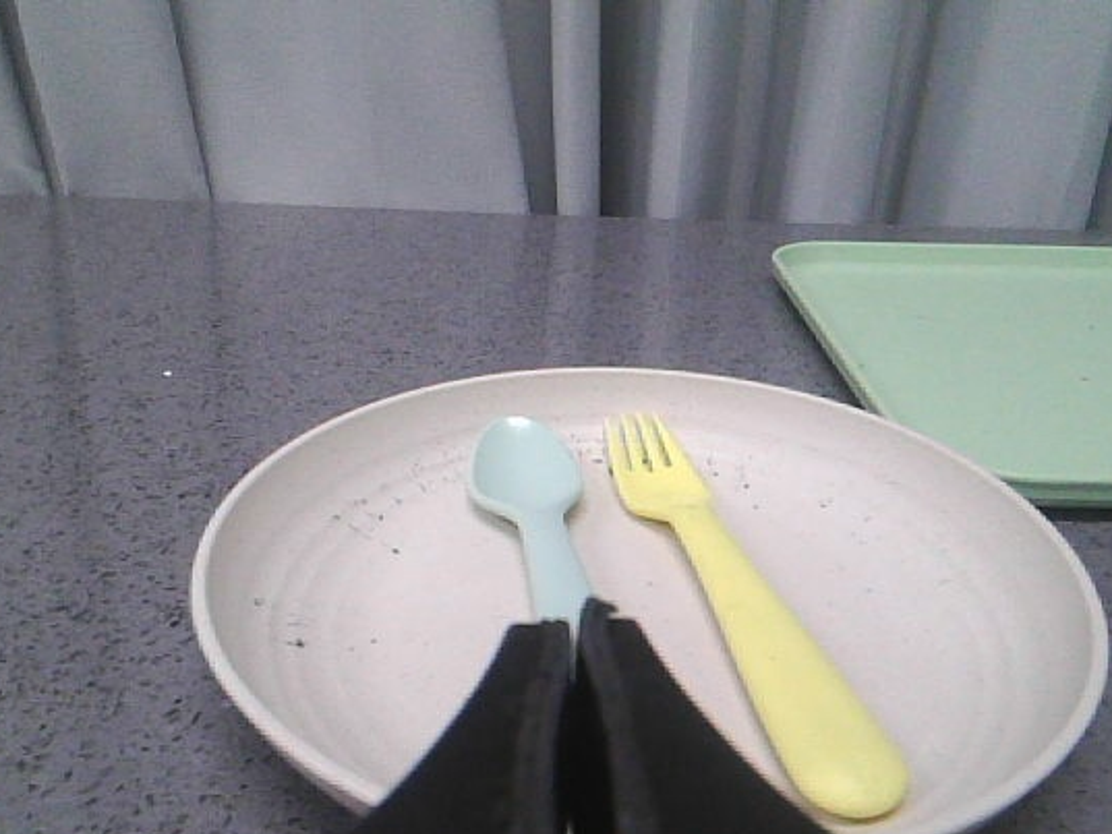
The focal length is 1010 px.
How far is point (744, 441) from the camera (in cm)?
32.1
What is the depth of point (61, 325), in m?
0.428
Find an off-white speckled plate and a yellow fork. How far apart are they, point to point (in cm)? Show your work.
Off-white speckled plate: at (365, 561), depth ≈ 26.5 cm
Yellow fork: at (736, 601), depth ≈ 24.3 cm
Difference in the image plane ≈ 9.3 cm
Depth difference = 26.5 − 24.3 = 2.2 cm
Straight-line distance = √(difference in the image plane² + depth difference²) = √(9.3² + 2.2²) = 9.6 cm
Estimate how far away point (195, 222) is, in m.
0.583
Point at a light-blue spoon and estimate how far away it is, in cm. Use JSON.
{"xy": [531, 487], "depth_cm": 29.0}
